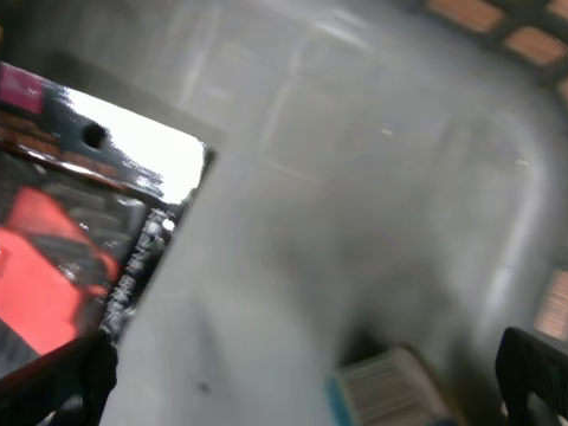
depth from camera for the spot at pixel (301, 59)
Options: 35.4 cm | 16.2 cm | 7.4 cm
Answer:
16.2 cm
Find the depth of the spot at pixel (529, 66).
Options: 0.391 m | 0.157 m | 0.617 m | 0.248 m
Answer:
0.157 m
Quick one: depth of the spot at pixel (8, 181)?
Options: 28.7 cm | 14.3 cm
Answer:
14.3 cm
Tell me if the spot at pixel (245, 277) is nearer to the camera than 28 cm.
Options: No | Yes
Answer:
Yes
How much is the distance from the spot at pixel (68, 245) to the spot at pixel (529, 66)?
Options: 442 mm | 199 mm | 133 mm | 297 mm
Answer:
199 mm
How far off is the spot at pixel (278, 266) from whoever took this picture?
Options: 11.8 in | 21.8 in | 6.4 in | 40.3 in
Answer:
6.4 in
